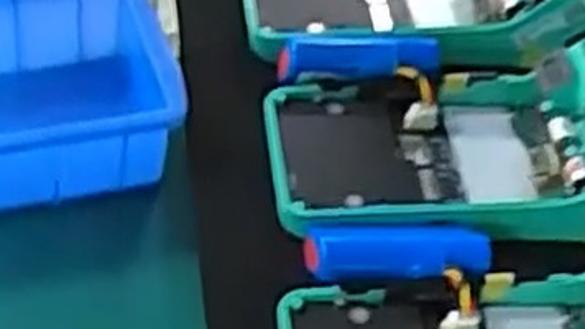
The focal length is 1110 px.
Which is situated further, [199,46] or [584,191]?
[199,46]

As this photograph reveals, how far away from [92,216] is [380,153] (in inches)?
4.93

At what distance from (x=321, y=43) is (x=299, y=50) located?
1.1 cm

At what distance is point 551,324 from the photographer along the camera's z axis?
43.0 centimetres

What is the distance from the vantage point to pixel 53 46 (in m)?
0.50

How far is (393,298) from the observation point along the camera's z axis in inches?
16.47

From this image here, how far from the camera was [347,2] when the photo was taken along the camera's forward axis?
52.6 cm

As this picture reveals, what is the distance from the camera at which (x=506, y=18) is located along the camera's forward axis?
1.689 feet

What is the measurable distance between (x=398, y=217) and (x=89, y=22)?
0.543 feet

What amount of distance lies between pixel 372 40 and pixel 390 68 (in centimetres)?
2.1

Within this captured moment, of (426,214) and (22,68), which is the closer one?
(426,214)

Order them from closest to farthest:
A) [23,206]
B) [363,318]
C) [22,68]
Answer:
[363,318], [23,206], [22,68]

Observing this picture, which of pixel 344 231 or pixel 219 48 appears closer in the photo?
pixel 344 231

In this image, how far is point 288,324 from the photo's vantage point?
40.0cm

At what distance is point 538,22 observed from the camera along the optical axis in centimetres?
50.9

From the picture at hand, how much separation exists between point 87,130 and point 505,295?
173 mm

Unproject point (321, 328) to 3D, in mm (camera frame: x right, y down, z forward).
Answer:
(11, 61, 411)

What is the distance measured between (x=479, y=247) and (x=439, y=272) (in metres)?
0.02

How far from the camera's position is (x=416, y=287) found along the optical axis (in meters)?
0.42

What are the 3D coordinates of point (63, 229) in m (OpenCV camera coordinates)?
(-0.097, 0.027, 0.463)

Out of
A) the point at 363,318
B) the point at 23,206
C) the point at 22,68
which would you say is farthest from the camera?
the point at 22,68

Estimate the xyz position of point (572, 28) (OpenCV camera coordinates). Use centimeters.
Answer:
(12.3, -6.0, 50.6)

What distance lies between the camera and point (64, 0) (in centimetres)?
48.3
